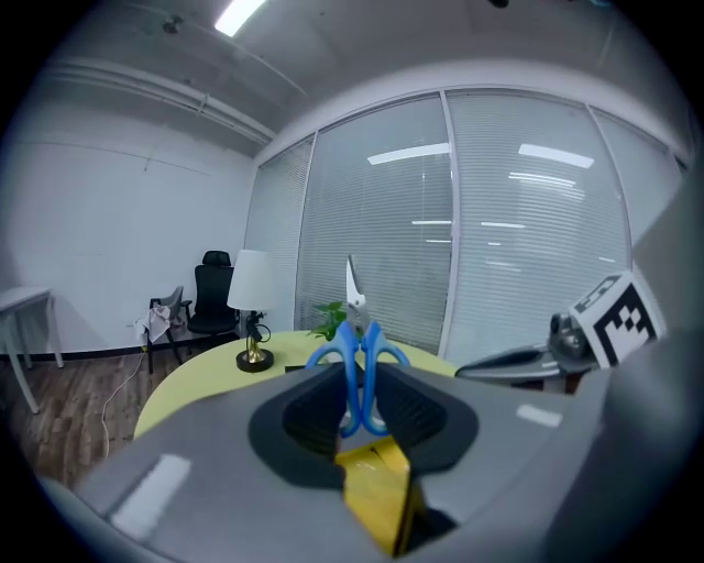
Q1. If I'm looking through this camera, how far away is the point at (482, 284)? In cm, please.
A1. About 68 cm

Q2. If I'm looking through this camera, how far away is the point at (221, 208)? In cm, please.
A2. About 162 cm

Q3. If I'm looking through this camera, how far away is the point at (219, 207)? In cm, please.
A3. About 160 cm

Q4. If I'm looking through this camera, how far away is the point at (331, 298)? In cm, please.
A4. About 112 cm

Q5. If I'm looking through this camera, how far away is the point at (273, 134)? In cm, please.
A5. About 159 cm

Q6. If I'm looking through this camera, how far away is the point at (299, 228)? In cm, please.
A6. About 128 cm

